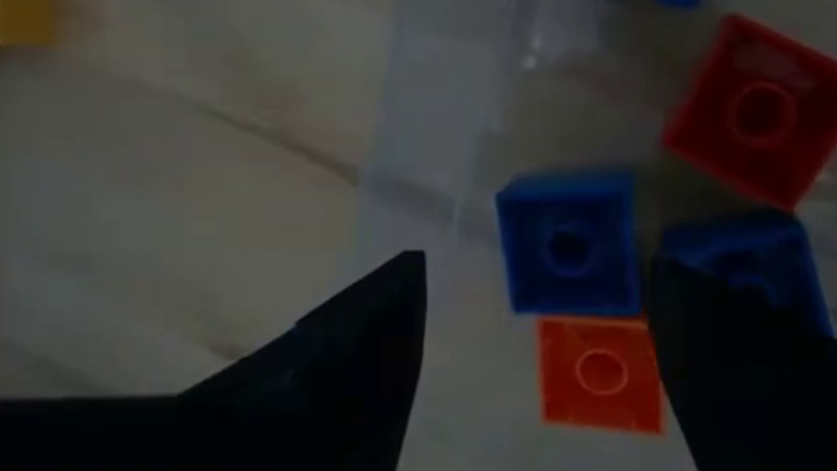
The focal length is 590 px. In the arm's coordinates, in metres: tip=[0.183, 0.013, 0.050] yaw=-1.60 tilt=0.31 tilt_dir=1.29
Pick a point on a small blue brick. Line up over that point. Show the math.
Small blue brick: at (564, 212)
Where the gripper would land: (571, 215)
Gap right in the picture ≈ -0.002 m
Gap up in the picture ≈ 0.001 m
Picture right, in the arm's axes = (cos(yaw), sin(yaw)) = (cos(-1.60), sin(-1.60)) = (-0.029, -1.000)
Picture up, in the arm's axes = (-sin(yaw), cos(yaw)) = (1.000, -0.029)
Move = gap right * picture right + gap up * picture up = -0.002 * (-0.029, -1.000) + 0.001 * (1.000, -0.029) = (0.001, 0.002) m
Goal = tip + move = (0.183, 0.013) + (0.001, 0.002) = (0.184, 0.015) m
Distance to move = sqrt(0.001^2 + 0.002^2) = 0.002 m
Already lined up (within 0.02 m)? 0.002 < 0.02, so yes
